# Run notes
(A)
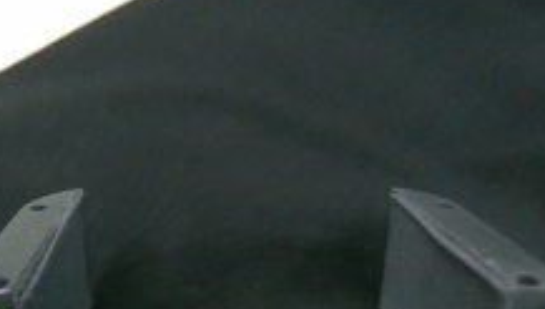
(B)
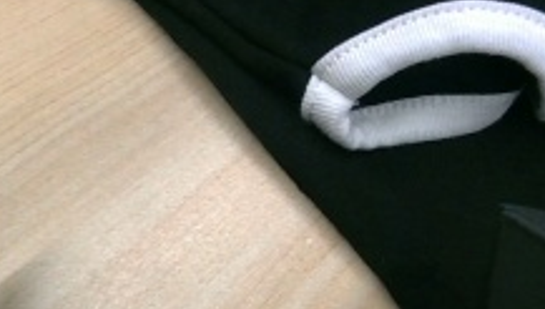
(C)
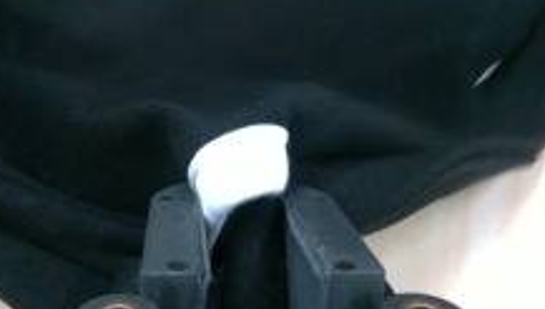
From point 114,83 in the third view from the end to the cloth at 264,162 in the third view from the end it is 6.6 centimeters.
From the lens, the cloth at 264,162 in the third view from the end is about 18.9 centimeters away.
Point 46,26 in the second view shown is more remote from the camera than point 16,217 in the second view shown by 2.9 centimeters.
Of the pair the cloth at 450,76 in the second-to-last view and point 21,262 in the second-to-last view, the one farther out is the cloth at 450,76 in the second-to-last view.
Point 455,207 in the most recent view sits 21.8 centimeters from the camera.
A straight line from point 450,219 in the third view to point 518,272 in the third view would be 2.9 centimeters long.
